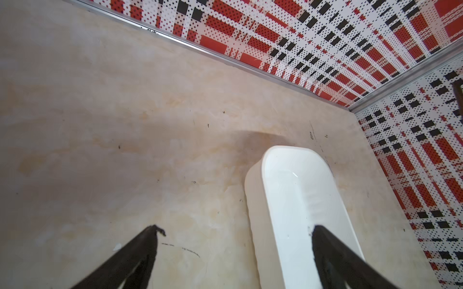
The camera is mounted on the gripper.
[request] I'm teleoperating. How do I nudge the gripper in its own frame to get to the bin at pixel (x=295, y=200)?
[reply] Right by 4.7 inches, down by 5.5 inches, forward by 6.4 inches.
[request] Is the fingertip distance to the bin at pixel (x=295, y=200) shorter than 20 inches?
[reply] Yes.
